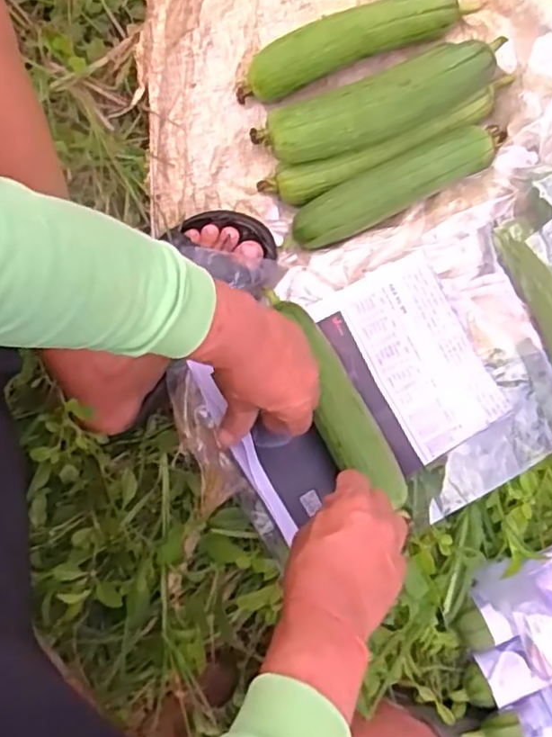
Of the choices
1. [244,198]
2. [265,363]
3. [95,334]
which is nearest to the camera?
[95,334]

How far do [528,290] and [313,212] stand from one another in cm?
23.3

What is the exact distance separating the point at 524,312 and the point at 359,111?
0.866 feet

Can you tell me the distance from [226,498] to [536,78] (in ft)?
1.687

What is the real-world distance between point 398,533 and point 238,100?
480 mm

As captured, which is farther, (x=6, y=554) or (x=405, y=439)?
(x=405, y=439)

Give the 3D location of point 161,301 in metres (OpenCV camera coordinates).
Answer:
(-0.069, -0.043, 0.380)

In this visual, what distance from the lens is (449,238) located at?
0.644 metres

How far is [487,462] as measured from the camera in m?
0.591

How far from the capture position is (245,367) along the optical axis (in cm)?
47.0

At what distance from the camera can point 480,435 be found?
1.956ft

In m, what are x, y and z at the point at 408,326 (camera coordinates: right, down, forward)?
(0.132, -0.044, 0.615)

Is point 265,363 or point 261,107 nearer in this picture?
point 265,363

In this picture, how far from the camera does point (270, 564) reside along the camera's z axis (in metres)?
0.573

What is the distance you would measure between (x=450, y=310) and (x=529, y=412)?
12.5 cm

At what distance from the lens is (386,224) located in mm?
648

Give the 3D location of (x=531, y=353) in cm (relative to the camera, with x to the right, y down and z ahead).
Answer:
(25.9, -1.8, 63.1)

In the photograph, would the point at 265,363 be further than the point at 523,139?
No

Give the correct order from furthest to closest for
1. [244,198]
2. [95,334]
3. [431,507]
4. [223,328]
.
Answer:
[244,198] > [431,507] > [223,328] > [95,334]

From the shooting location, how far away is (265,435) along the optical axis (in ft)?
1.991

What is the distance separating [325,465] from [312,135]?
32.1 cm

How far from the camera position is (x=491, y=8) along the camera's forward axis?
0.631 metres

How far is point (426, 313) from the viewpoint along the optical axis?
605 millimetres
